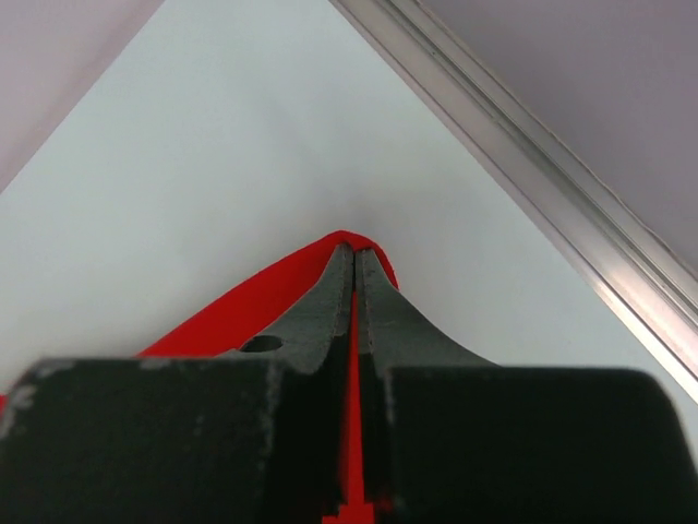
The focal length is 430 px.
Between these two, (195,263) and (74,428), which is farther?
(195,263)

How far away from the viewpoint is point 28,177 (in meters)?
0.34

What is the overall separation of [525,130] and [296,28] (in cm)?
19.9

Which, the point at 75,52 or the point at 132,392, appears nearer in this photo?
the point at 132,392

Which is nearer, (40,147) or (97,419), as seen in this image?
(97,419)

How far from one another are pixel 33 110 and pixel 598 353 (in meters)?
0.40

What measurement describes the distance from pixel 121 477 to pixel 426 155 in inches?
11.30

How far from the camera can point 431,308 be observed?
0.901 ft

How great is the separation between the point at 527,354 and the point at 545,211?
0.09 metres

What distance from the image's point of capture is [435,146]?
0.983ft

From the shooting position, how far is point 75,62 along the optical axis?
0.984 feet

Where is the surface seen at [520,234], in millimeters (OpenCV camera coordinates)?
(105, -8, 270)

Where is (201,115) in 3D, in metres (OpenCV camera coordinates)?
(-0.125, -0.109, 0.360)

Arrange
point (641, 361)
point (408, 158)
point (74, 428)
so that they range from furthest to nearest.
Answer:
1. point (408, 158)
2. point (641, 361)
3. point (74, 428)

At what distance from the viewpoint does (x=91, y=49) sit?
0.985 ft

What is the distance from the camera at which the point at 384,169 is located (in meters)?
0.31

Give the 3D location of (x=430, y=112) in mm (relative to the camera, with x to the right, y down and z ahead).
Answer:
(54, -94, 303)

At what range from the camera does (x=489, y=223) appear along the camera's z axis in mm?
278

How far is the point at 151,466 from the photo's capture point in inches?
1.40

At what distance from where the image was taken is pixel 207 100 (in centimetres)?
36.0

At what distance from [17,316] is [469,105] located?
0.42 meters

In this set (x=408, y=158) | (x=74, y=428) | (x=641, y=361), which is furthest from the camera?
(x=408, y=158)

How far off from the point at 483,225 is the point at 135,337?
0.28 m
